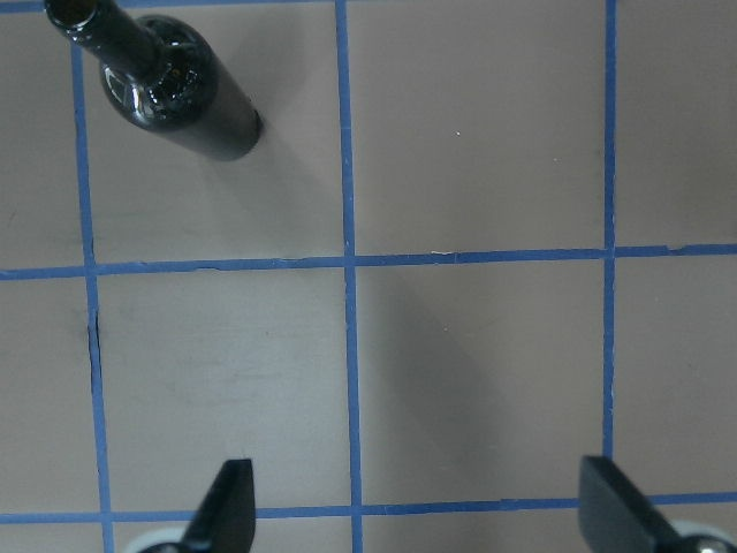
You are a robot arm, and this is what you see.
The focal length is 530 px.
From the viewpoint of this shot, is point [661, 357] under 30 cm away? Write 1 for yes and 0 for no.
0
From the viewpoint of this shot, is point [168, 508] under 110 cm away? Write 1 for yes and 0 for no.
1
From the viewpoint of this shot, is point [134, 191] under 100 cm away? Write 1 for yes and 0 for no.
1
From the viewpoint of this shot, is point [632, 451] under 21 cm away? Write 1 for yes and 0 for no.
0
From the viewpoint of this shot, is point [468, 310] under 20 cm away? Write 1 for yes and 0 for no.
0
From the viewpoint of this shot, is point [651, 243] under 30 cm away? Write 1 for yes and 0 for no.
0
